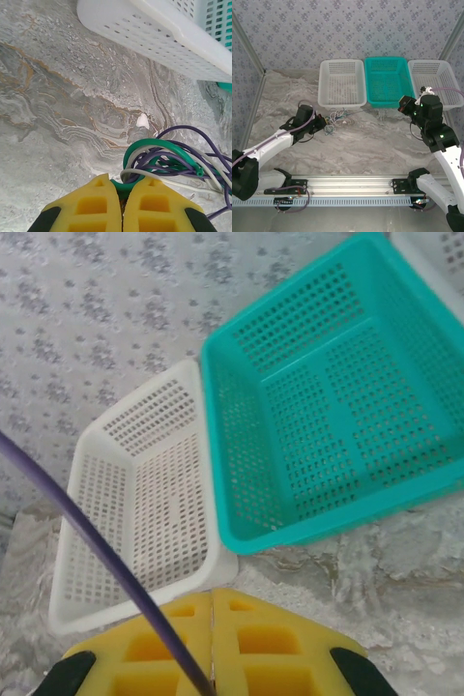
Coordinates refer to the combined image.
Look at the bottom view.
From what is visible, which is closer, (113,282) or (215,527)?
(215,527)

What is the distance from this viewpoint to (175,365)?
566 mm

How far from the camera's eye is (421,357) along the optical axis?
413mm

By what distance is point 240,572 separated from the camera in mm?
460

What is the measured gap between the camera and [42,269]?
18.96 inches

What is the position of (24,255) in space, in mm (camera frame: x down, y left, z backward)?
(-269, 267, -465)

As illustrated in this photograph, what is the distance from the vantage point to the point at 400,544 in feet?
1.228

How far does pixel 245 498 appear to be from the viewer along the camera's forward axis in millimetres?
413

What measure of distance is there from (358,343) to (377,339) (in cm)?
2.4

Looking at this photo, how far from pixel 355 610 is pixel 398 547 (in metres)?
0.073

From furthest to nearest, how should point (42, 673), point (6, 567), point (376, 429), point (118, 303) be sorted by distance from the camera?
1. point (6, 567)
2. point (42, 673)
3. point (118, 303)
4. point (376, 429)

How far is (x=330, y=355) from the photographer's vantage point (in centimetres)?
53.8

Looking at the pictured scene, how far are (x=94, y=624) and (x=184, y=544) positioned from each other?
157mm

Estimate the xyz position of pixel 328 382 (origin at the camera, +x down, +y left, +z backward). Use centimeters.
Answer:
(-11.0, -12.9, -51.7)

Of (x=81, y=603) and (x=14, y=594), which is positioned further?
(x=14, y=594)

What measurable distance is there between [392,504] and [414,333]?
0.732 ft

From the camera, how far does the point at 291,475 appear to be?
48.4 centimetres

